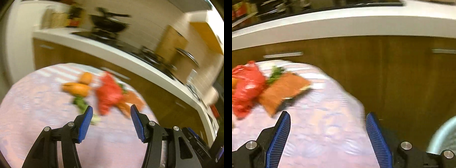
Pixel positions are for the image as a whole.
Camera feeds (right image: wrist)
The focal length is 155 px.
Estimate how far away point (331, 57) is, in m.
0.427
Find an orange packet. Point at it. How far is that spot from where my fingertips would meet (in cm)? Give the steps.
Where the fingertips would meet: at (331, 120), depth ≈ 12.9 cm
Orange packet: at (282, 91), depth ≈ 28.2 cm
Forward = object depth − fingertip depth = 28.2 − 12.9 = 15.3 cm
Right of the fingertips ≈ -9.0 cm
Down from the fingertips ≈ -1.0 cm
Straight-line distance = √(forward² + right² + down²) = √(15.3² + (-9.0)² + (-1.0)²) = 17.8 cm
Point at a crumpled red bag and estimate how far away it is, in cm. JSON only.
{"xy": [247, 88], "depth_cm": 28.2}
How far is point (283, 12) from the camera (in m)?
0.483
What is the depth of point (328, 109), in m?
0.271
